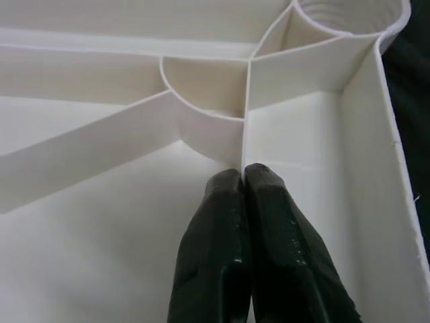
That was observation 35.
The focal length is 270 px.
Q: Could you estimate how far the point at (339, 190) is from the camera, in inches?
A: 5.0
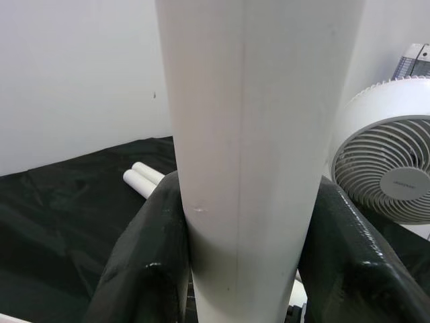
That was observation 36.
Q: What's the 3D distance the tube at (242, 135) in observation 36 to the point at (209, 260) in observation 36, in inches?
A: 1.4
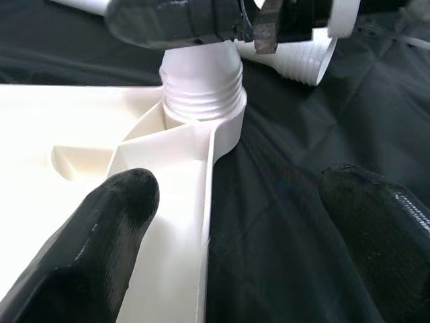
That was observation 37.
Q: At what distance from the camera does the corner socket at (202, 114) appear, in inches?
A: 7.6
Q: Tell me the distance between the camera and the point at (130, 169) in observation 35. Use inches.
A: 5.6
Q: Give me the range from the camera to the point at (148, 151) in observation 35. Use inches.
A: 5.6
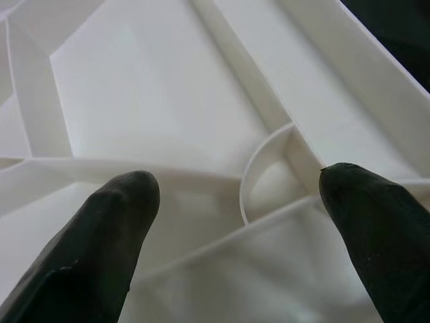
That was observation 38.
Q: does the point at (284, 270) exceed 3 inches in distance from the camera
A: yes
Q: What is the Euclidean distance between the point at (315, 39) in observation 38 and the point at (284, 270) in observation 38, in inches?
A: 5.3
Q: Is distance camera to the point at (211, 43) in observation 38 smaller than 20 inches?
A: yes
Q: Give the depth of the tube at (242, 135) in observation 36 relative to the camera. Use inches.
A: 2.1
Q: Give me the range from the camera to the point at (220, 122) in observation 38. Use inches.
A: 6.4
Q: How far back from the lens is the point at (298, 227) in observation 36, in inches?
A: 2.5
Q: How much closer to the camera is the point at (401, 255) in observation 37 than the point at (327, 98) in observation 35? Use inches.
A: 3.2
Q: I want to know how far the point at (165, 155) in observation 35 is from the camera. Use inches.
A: 5.5
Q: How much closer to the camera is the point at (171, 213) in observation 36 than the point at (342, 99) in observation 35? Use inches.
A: 3.0
